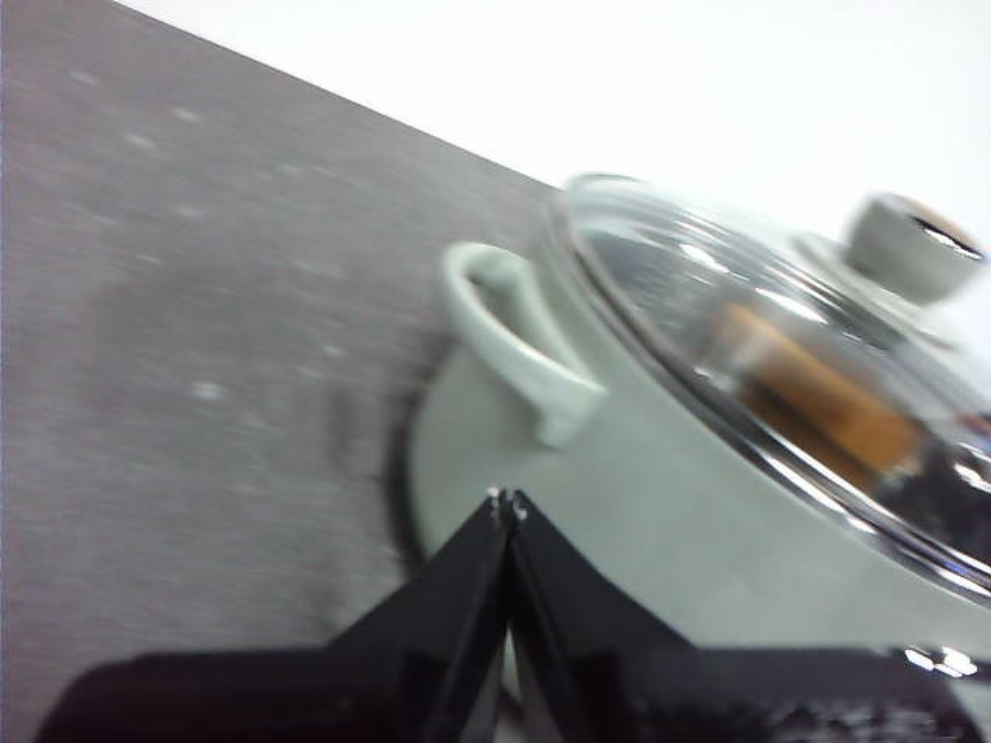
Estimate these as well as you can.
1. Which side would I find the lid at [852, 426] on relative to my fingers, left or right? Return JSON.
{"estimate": "right"}
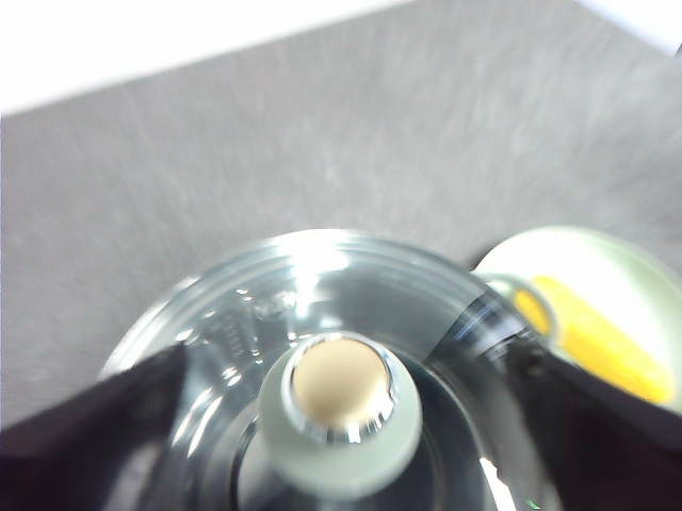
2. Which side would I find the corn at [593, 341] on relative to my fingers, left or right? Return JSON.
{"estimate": "right"}
